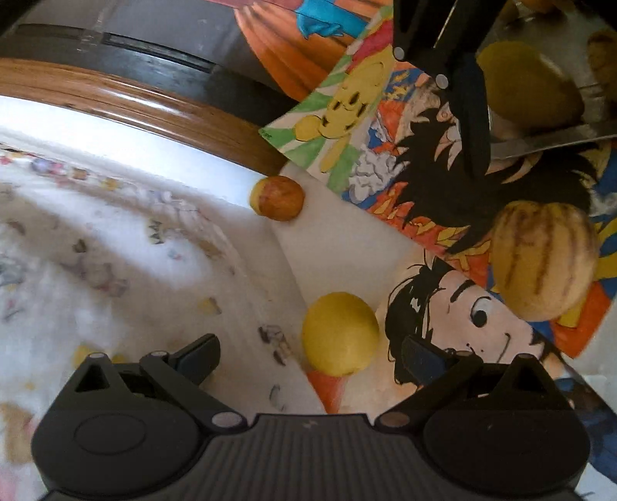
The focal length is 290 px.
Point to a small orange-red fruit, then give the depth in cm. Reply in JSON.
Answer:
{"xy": [277, 198], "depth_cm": 37.6}

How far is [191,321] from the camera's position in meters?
0.188

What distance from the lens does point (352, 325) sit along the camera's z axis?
7.37 inches

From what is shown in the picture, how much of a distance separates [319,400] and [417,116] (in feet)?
0.819

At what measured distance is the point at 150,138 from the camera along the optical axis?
1.262 feet

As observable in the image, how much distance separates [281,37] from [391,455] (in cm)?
75.1

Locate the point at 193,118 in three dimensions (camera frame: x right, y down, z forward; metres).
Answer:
(-0.191, -0.240, 0.390)

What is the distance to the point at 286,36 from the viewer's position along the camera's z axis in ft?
1.688

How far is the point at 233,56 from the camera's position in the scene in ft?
1.679

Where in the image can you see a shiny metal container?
(559, 138)

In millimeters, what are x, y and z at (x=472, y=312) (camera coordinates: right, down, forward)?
(90, 25, 139)

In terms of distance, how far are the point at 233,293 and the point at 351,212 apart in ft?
0.464

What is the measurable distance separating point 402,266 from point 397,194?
65 mm

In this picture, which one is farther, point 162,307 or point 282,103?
point 282,103

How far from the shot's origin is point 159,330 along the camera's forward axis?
160 mm

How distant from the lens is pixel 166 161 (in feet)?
1.365

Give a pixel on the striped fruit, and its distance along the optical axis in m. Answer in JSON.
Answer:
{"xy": [543, 258], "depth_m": 0.077}

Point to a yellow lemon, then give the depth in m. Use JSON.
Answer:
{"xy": [339, 333], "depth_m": 0.184}

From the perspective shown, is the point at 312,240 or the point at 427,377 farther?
the point at 312,240

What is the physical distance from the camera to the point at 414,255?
0.632ft

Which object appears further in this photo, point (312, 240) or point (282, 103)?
point (282, 103)
